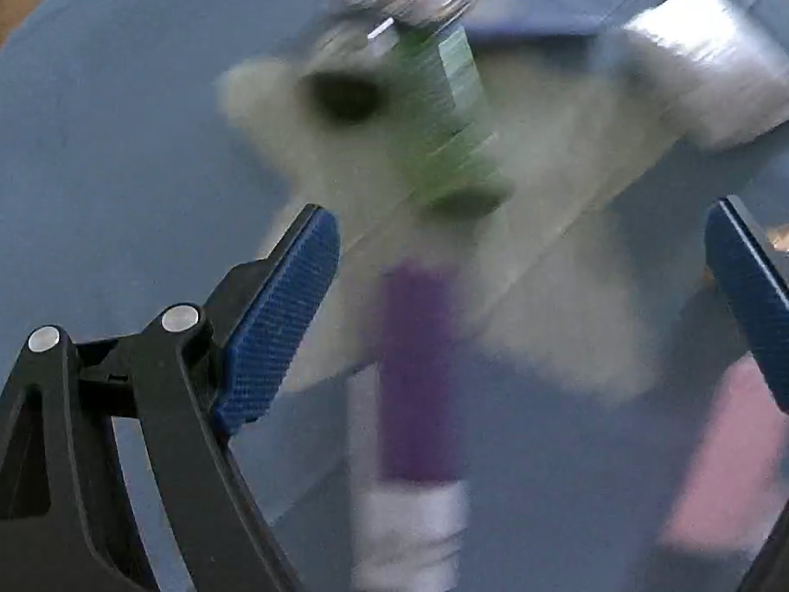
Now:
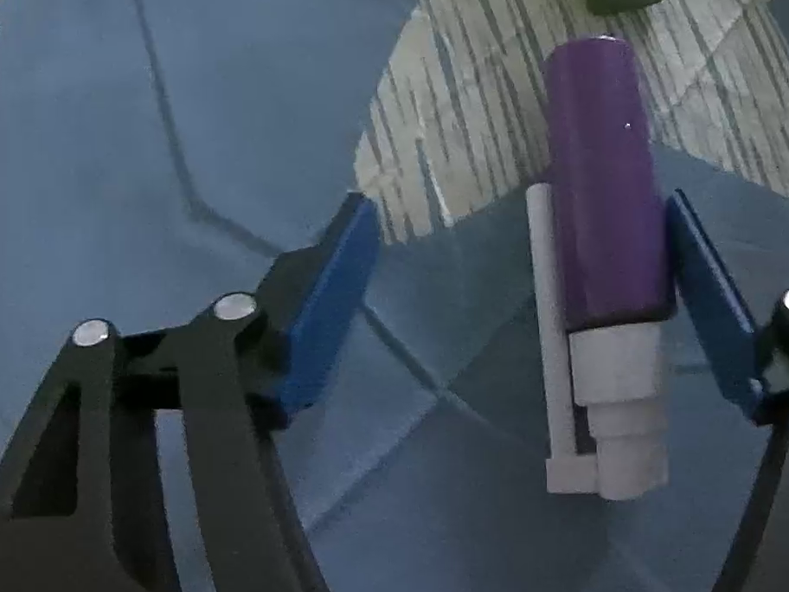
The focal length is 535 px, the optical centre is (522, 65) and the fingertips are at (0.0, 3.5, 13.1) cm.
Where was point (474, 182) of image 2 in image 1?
[320, 359]
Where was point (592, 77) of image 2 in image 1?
[411, 306]
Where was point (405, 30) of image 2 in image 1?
[279, 216]
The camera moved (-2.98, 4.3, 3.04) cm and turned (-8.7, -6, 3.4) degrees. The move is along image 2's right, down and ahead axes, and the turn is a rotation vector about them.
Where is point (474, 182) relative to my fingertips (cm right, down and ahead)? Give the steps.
In image 1: (320, 359)
Lens distortion: too large to triangulate
Estimated depth ≈ 12.9 cm
Right of the camera = (x - centre x) * depth / focal length = (474 - 522) * 12.9 / 535 = -1.2 cm
Down from the camera = (y - centre y) * depth / focal length = (182 - 65) * 12.9 / 535 = 2.8 cm
Offset = (right, down, depth) - fingertips = (-1.2, 2.8, 12.9) - (0.0, 3.5, 13.1) = (-1.2, -0.7, -0.2) cm
Is that point where the fingertips would close? yes
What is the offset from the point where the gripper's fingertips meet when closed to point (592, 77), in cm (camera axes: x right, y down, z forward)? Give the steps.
In image 1: (411, 306)
Lens distortion: too large to triangulate
Estimated depth ≈ 11.8 cm
Right of the camera = (x - centre x) * depth / focal length = (592 - 522) * 11.8 / 535 = 1.5 cm
Down from the camera = (y - centre y) * depth / focal length = (77 - 65) * 11.8 / 535 = 0.3 cm
Offset = (right, down, depth) - fingertips = (1.5, 0.3, 11.8) - (0.0, 3.5, 13.1) = (1.5, -3.2, -1.3) cm
Is that point where the fingertips would close? no
